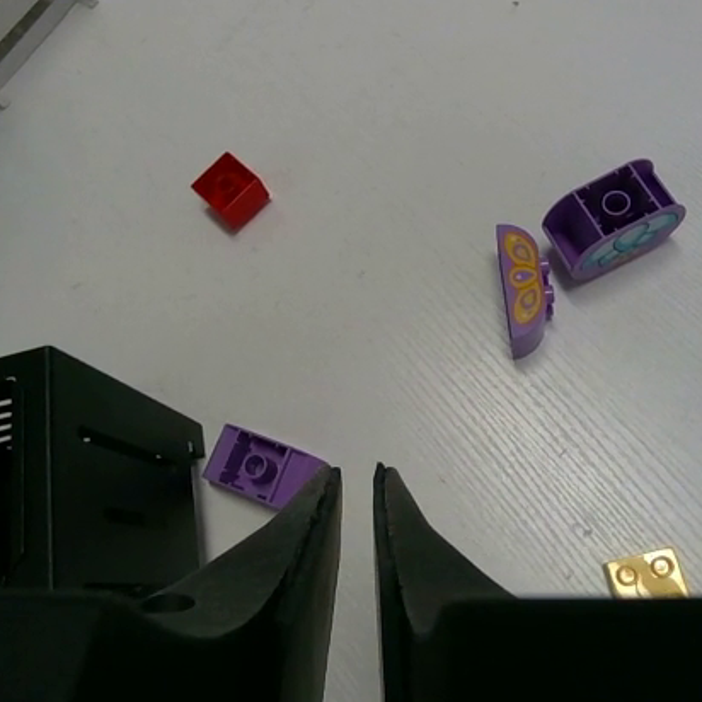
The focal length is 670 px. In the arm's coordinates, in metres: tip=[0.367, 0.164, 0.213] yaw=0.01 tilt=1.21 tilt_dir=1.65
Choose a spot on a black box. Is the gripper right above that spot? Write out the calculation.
Black box: pixel (23, 471)
Where the gripper would land: (445, 564)
Gap right in the image ≈ -0.143 m
Gap up in the image ≈ 0.021 m
Image right, in the arm's axes = (cos(yaw), sin(yaw)) = (cos(0.01), sin(0.01)) = (1.000, 0.010)
Image up, in the arm's axes = (-sin(yaw), cos(yaw)) = (-0.010, 1.000)
Move = gap right · image right + gap up · image up = -0.143 · (1.000, 0.010) + 0.021 · (-0.010, 1.000) = (-0.143, 0.020) m
Goal = tip + move = (0.367, 0.164) + (-0.143, 0.020) = (0.224, 0.184) m
Distance to move = √((-0.143)² + 0.020²) = 0.144 m
Lined up (within 0.02 m)? 0.144 ≥ 0.02, so no
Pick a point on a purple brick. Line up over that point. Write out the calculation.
Purple brick: pixel (258, 467)
Where the gripper would land: (445, 564)
Gap right in the image ≈ -0.100 m
Gap up in the image ≈ 0.050 m
Image right, in the arm's axes = (cos(yaw), sin(yaw)) = (cos(0.01), sin(0.01)) = (1.000, 0.010)
Image up, in the arm's axes = (-sin(yaw), cos(yaw)) = (-0.010, 1.000)
Move = gap right · image right + gap up · image up = -0.100 · (1.000, 0.010) + 0.050 · (-0.010, 1.000) = (-0.101, 0.049) m
Goal = tip + move = (0.367, 0.164) + (-0.101, 0.049) = (0.266, 0.213) m
Distance to move = √((-0.101)² + 0.049²) = 0.112 m
Lined up before the move (within 0.02 m)? 0.112 ≥ 0.02, so no
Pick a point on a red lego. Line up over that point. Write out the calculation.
Red lego: pixel (232, 189)
Where the gripper would land: (445, 564)
Gap right in the image ≈ -0.122 m
Gap up in the image ≈ 0.216 m
Image right, in the arm's axes = (cos(yaw), sin(yaw)) = (cos(0.01), sin(0.01)) = (1.000, 0.010)
Image up, in the arm's axes = (-sin(yaw), cos(yaw)) = (-0.010, 1.000)
Move = gap right · image right + gap up · image up = -0.122 · (1.000, 0.010) + 0.216 · (-0.010, 1.000) = (-0.124, 0.215) m
Goal = tip + move = (0.367, 0.164) + (-0.124, 0.215) = (0.243, 0.379) m
Distance to move = √((-0.124)² + 0.215²) = 0.248 m
Lined up before the move (within 0.02 m)? 0.248 ≥ 0.02, so no
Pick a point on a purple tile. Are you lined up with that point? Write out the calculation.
Purple tile: pixel (527, 292)
Where the gripper would land: (445, 564)
Gap right in the image ≈ 0.046 m
Gap up in the image ≈ 0.128 m
Image right, in the arm's axes = (cos(yaw), sin(yaw)) = (cos(0.01), sin(0.01)) = (1.000, 0.010)
Image up, in the arm's axes = (-sin(yaw), cos(yaw)) = (-0.010, 1.000)
Move = gap right · image right + gap up · image up = 0.046 · (1.000, 0.010) + 0.128 · (-0.010, 1.000) = (0.045, 0.128) m
Goal = tip + move = (0.367, 0.164) + (0.045, 0.128) = (0.412, 0.292) m
Distance to move = √(0.045² + 0.128²) = 0.136 m
Lined up (within 0.02 m)? 0.136 ≥ 0.02, so no
